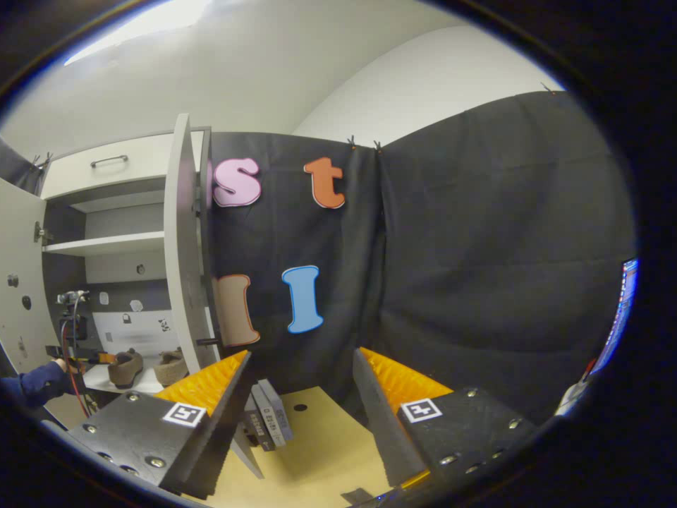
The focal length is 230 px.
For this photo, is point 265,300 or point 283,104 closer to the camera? Point 265,300.
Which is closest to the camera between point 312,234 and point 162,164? Point 162,164.
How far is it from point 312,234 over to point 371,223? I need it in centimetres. Around 27.1 centimetres.
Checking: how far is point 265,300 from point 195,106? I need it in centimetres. Around 220.8 centimetres.
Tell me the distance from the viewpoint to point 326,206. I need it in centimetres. Around 91.4 centimetres.
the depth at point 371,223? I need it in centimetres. Around 97.6 centimetres.
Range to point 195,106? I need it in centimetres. Around 142.4 centimetres.
